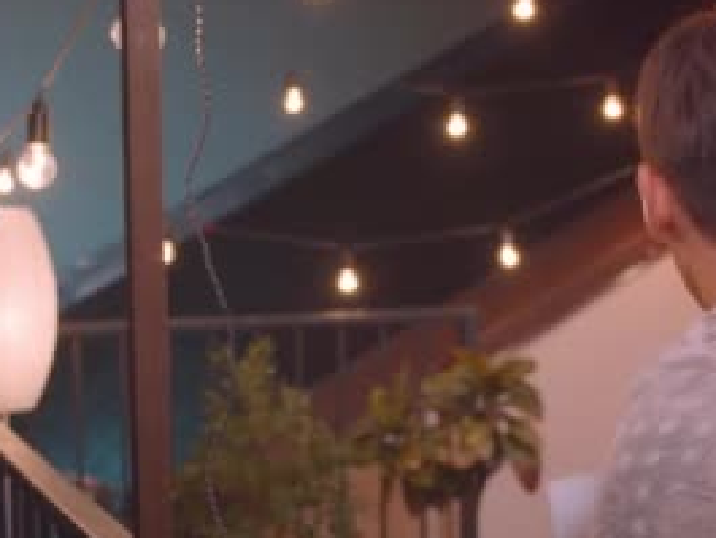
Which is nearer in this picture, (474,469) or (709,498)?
(709,498)

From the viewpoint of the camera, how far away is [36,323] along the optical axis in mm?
3349

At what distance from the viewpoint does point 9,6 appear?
5.08 metres

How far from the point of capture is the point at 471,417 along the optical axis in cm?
416

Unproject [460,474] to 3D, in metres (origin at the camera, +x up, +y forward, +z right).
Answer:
(-0.62, 4.18, 0.31)

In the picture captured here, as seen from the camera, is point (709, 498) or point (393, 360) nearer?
point (709, 498)

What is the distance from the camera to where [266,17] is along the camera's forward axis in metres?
5.42

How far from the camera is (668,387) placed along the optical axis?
3.23 ft

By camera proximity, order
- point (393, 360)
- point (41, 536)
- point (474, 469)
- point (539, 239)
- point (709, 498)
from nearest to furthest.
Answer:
point (709, 498) → point (41, 536) → point (474, 469) → point (393, 360) → point (539, 239)

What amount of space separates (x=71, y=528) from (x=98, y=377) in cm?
398

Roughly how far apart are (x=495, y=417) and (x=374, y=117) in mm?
1917

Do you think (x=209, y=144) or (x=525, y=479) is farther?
(x=209, y=144)

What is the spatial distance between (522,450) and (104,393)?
204 centimetres

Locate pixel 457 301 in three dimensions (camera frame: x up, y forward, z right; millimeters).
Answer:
(-122, 5190, 370)

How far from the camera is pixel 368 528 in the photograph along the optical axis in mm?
4832

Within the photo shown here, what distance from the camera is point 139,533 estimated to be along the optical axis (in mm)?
1386

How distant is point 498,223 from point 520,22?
0.87m

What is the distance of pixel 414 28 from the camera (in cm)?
578

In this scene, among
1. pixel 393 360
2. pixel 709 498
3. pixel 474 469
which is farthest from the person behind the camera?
pixel 393 360

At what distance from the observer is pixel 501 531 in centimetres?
495

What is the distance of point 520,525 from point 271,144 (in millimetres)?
1773

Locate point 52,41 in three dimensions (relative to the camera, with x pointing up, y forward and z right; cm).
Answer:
(85, 515, -114)

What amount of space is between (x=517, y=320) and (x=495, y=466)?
3.01 feet
